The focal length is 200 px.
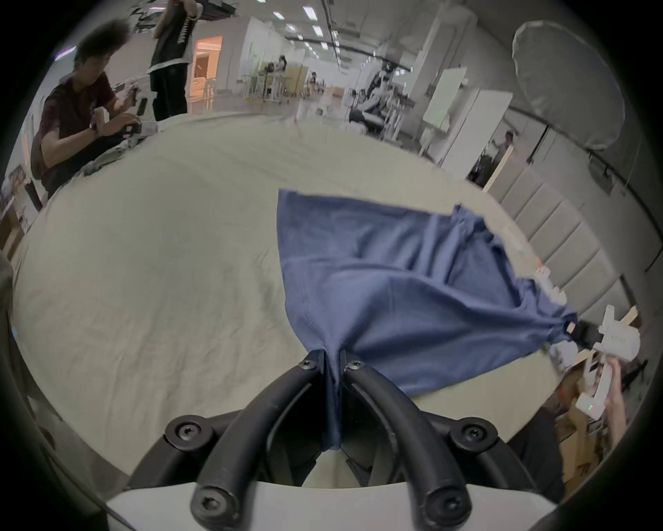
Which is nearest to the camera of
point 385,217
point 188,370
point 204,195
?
point 188,370

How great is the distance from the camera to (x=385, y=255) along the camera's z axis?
0.26 meters

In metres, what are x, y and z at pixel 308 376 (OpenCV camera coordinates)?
(-0.010, 0.049, 0.079)

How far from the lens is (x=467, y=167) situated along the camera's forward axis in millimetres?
2169

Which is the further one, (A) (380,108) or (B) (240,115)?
(A) (380,108)

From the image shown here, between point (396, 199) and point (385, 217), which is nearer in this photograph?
point (385, 217)

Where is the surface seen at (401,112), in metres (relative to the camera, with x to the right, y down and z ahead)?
(1.497, -3.311, 3.217)

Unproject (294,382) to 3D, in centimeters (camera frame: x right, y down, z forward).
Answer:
(-1.6, 5.0, 7.4)

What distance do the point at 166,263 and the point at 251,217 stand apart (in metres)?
0.13

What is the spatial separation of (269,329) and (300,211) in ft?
0.56

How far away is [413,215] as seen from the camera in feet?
1.22

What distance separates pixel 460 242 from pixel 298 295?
357 millimetres

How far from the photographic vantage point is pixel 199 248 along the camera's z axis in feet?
0.66

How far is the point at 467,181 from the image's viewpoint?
3.122ft

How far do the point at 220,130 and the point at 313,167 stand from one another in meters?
0.39

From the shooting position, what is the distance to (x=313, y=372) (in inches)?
3.21

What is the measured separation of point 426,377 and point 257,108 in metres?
4.79

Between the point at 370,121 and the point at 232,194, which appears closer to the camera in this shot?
the point at 232,194

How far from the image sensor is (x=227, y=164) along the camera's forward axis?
33.4 cm

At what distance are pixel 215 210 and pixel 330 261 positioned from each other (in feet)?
0.62

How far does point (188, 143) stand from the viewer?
0.38 metres

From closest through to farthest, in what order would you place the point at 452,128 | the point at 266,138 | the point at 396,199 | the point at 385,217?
the point at 385,217 < the point at 396,199 < the point at 266,138 < the point at 452,128

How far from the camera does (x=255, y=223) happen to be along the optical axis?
0.822ft
